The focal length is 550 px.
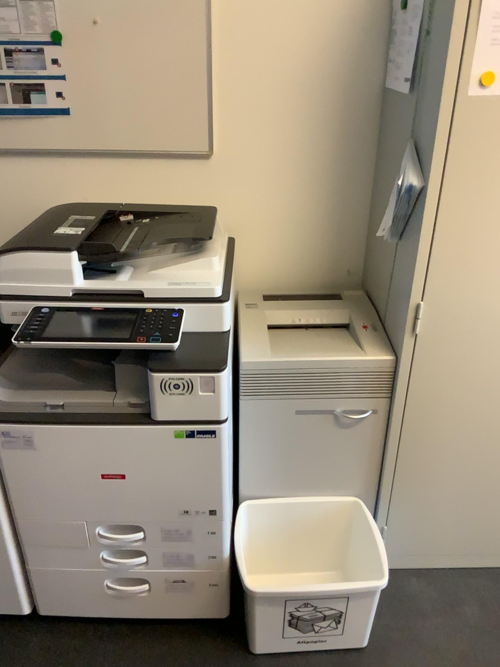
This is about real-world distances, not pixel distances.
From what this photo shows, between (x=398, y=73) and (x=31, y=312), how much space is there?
121cm

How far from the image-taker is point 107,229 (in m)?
1.51

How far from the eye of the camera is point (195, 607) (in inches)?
64.8

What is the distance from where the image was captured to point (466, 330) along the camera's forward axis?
1.45 meters

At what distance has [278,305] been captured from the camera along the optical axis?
1.78 meters

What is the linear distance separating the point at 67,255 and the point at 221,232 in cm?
61

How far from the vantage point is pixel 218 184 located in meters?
1.78

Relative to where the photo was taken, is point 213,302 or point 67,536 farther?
point 67,536

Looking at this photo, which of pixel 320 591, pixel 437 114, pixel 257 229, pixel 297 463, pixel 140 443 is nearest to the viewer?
pixel 437 114

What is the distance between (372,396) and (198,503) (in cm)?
57

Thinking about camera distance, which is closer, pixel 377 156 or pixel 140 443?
pixel 140 443

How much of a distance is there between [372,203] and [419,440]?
76cm

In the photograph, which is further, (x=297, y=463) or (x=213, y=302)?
(x=297, y=463)

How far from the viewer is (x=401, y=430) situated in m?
1.62

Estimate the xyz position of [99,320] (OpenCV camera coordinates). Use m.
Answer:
(-0.36, -0.01, 1.33)

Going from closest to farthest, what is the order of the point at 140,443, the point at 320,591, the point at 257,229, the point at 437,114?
the point at 437,114
the point at 140,443
the point at 320,591
the point at 257,229

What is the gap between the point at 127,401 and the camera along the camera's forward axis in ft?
4.51

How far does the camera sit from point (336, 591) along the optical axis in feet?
4.96

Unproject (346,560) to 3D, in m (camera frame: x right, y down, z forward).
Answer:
(0.32, 0.78, 1.83)

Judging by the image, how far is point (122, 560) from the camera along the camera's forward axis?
5.13 ft

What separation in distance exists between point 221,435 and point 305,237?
0.80m

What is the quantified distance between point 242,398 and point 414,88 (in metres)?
0.91

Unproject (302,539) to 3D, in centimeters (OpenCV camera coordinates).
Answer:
(17, 70, 180)
